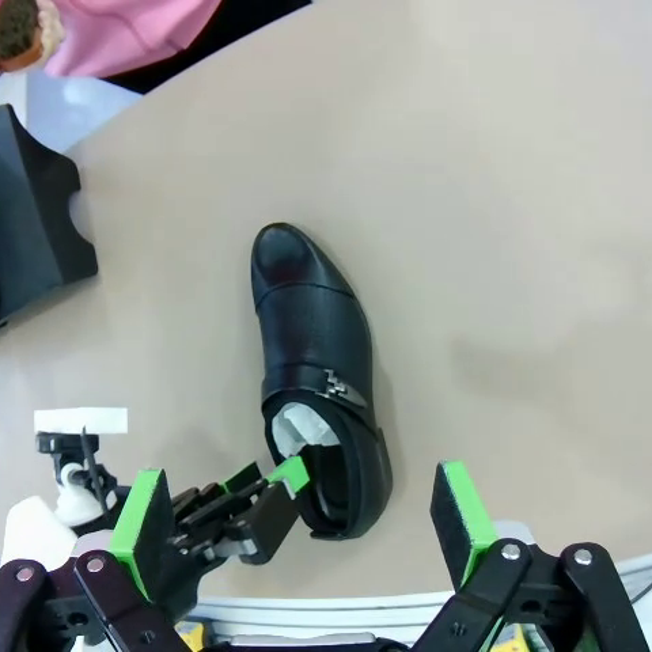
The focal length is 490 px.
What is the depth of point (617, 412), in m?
0.34
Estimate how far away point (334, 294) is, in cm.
40.9
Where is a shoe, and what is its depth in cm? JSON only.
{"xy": [317, 387], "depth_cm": 36.1}
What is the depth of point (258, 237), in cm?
44.4
